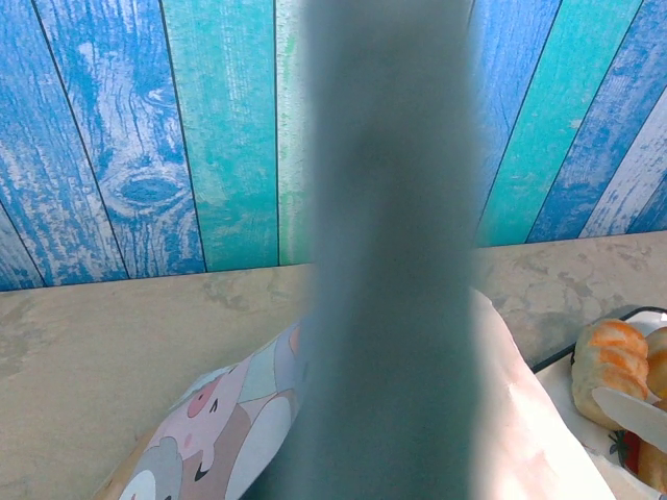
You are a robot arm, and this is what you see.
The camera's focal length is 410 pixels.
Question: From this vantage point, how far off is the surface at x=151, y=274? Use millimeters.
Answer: Approximately 517 mm

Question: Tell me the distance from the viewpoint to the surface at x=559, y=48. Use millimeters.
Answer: Approximately 434 mm

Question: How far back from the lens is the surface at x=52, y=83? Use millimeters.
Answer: Approximately 358 mm

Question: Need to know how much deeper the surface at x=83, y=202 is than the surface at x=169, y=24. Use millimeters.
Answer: Approximately 88 mm

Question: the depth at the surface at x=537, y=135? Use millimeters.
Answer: Approximately 503 mm

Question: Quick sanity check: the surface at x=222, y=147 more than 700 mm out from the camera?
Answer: No

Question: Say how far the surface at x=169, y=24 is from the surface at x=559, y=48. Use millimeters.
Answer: Approximately 396 mm

